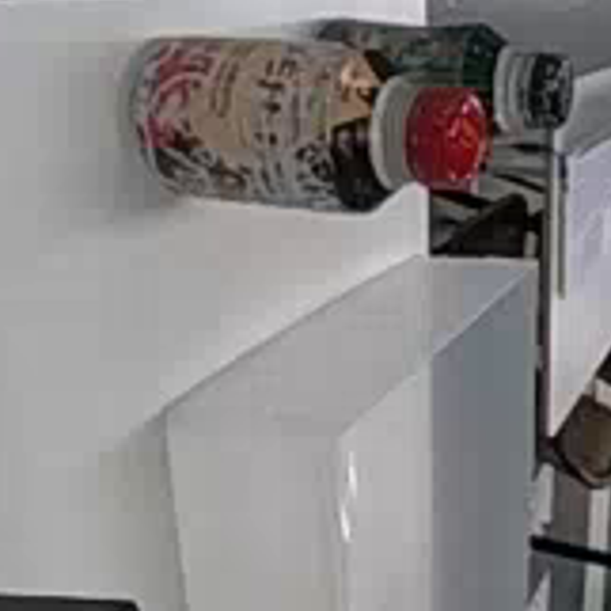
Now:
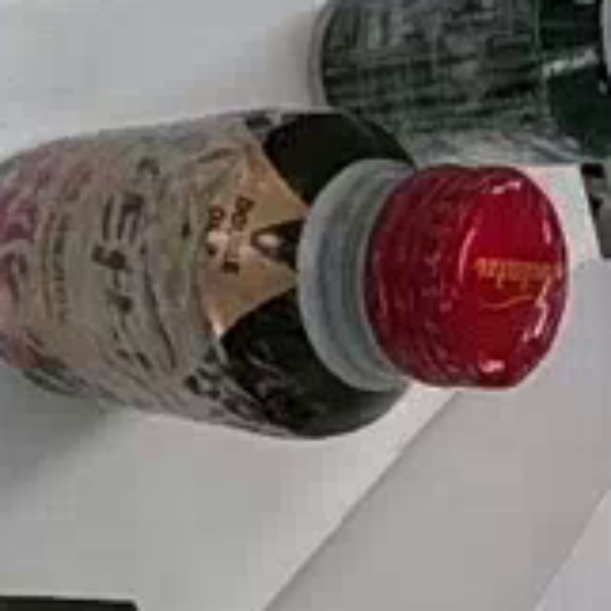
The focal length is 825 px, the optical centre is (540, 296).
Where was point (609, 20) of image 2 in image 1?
[499, 71]
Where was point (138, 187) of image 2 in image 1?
[292, 57]
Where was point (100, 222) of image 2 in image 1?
[265, 68]
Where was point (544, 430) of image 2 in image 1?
[396, 323]
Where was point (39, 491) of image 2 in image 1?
[115, 236]
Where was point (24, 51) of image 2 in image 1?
out of view
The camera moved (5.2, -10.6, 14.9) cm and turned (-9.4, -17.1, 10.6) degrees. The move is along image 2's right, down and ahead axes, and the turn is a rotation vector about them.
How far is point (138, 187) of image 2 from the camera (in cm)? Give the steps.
In image 1: (292, 57)
Lens distortion: small
With the camera's turn undone = (292, 57) rotated by (9.4, 17.1, -10.6) degrees = (486, -53)
Disparity in x = 486 - 138 = 348 px
Pixels from centre = 486 - 540 = -54 px
Depth = (focal length * move right - pixels from centre * move ahead) / disparity = (825 * 5.2 - (-54) * 14.9) / 348 = (4290 - (-804.6)) / 348 = 5094.6 / 348 = 14.6 cm
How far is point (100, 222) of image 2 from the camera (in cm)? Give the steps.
In image 1: (265, 68)
Lens distortion: small
With the camera's turn undone = (265, 68) rotated by (9.4, 17.1, -10.6) degrees = (463, -34)
Disparity in x = 463 - 100 = 363 px
Pixels from centre = 463 - 540 = -77 px
Depth = (focal length * move right - pixels from centre * move ahead) / disparity = (825 * 5.2 - (-77) * 14.9) / 363 = (4290 - (-1147.3)) / 363 = 5437.3 / 363 = 15.0 cm
